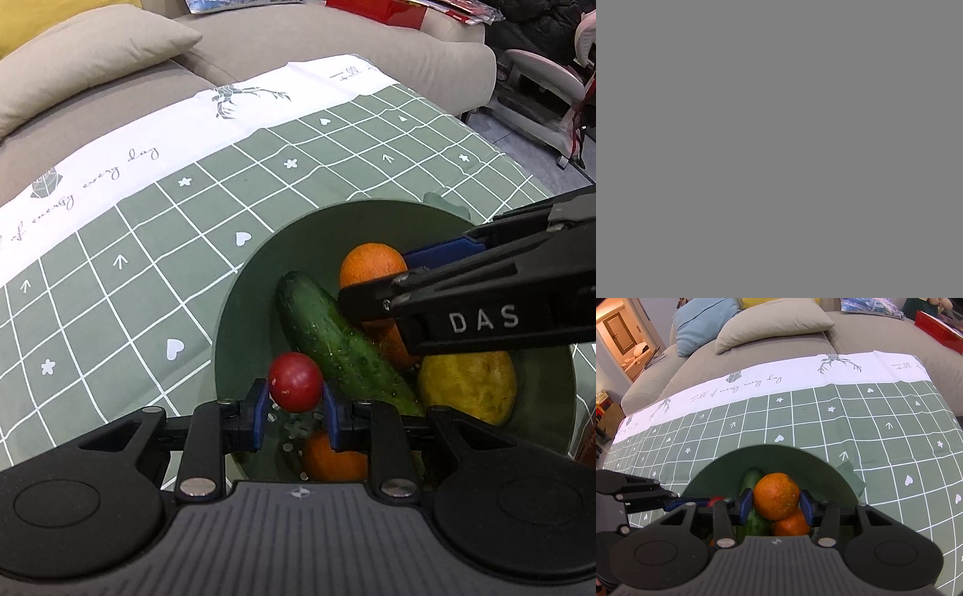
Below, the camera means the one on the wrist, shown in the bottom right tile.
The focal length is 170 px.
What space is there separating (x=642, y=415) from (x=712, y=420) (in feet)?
1.427

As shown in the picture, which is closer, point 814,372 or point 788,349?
point 814,372

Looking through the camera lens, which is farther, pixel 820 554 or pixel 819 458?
pixel 819 458

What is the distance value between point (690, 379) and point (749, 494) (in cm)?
57.3

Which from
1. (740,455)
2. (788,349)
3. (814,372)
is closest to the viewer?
(740,455)

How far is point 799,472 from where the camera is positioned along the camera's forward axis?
177 mm

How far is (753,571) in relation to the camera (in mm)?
41

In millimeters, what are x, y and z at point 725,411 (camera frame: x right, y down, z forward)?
(-114, -89, 356)

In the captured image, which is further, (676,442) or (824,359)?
(824,359)

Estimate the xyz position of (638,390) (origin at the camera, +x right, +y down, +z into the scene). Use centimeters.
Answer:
(-66.8, -29.8, 57.8)

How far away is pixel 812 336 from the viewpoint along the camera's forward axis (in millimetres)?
485

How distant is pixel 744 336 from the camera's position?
1.620 ft

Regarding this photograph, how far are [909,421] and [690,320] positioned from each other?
112.5 centimetres

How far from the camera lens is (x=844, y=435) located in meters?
0.249

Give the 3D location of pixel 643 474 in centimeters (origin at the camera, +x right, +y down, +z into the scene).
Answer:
(-32.9, 5.2, 32.4)

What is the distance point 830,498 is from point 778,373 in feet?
1.094

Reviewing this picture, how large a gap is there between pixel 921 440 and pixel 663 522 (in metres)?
0.328

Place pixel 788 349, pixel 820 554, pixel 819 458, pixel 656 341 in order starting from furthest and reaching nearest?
pixel 656 341
pixel 788 349
pixel 819 458
pixel 820 554

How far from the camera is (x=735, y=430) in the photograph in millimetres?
314

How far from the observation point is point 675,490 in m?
0.274

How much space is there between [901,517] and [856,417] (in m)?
0.173

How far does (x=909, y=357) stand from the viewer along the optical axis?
32.3cm

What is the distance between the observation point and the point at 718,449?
297 mm
